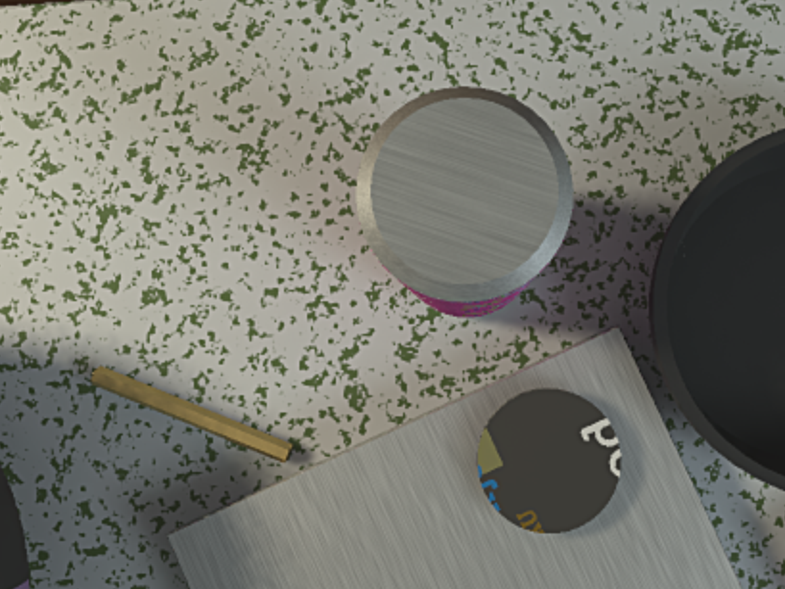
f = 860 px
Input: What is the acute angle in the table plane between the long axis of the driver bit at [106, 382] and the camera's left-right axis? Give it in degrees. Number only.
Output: 22
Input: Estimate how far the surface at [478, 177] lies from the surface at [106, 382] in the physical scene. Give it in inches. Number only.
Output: 7.8
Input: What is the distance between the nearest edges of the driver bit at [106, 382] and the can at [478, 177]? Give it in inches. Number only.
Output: 2.9
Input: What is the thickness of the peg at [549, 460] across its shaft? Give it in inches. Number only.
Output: 2.1
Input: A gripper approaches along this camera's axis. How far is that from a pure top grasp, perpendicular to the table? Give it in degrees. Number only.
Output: 6
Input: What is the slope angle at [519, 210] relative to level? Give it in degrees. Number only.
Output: 0
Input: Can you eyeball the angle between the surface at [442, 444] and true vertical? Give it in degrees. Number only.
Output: 90
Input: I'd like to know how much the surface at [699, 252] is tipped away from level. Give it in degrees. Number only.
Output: 0
